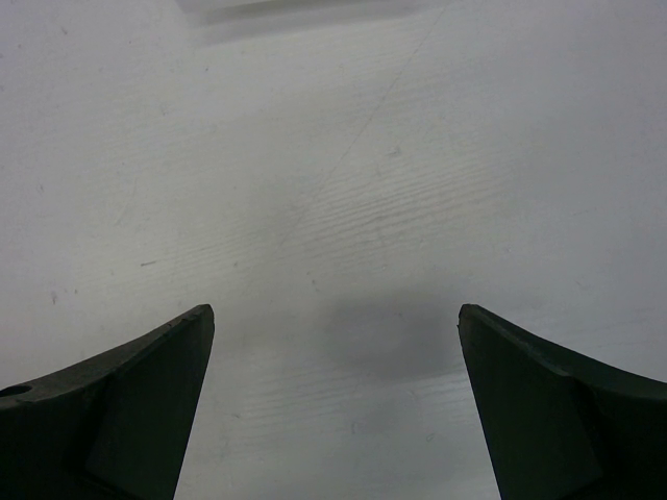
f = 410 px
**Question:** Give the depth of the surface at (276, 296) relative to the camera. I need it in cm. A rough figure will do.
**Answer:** ~22 cm

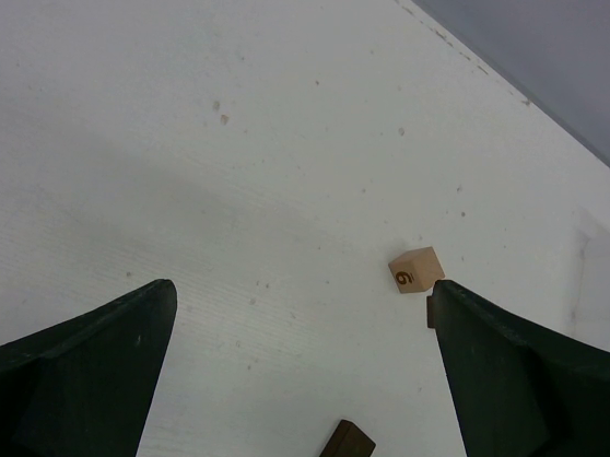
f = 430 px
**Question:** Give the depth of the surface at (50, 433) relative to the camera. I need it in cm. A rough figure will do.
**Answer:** ~8 cm

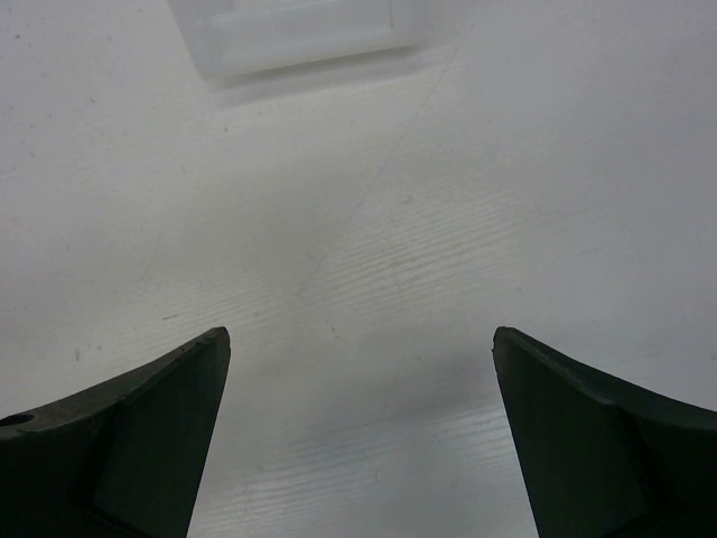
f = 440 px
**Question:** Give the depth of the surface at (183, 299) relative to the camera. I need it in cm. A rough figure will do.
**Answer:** ~25 cm

